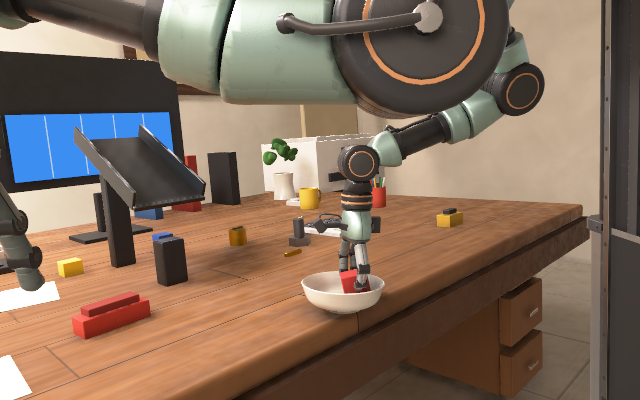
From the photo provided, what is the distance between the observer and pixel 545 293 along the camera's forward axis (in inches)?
119.20

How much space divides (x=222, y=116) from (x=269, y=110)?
49.1 cm

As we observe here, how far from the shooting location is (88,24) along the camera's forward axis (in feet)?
0.914

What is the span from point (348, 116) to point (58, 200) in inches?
101.20

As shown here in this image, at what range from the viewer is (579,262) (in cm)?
361.6

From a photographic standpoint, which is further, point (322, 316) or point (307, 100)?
point (322, 316)

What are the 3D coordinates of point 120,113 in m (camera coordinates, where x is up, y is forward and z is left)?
(0.341, 1.860, 0.787)

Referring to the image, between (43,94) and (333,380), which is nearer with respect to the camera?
(333,380)

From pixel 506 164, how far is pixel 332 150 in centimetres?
185.8

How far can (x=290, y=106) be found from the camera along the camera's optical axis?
14.108 ft

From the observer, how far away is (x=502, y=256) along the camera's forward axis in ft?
4.393

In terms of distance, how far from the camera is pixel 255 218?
2027 mm

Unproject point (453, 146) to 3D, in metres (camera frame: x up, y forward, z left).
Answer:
(0.479, 4.224, -1.195)

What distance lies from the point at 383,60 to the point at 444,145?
13.795 ft

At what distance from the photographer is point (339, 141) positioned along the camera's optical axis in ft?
9.220

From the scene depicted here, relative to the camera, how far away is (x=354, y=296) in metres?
0.830

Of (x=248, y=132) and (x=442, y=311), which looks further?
(x=248, y=132)

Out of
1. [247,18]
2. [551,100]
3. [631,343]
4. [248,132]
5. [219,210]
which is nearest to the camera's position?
[247,18]

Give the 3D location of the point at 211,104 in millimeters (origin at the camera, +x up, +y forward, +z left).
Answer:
(753, 3722, 856)

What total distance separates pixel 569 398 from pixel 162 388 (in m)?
1.798

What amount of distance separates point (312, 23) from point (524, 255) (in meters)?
1.328

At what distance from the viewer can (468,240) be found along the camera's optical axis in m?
1.379

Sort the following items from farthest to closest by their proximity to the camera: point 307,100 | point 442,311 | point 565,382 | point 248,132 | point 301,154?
point 248,132 > point 301,154 > point 565,382 > point 442,311 > point 307,100
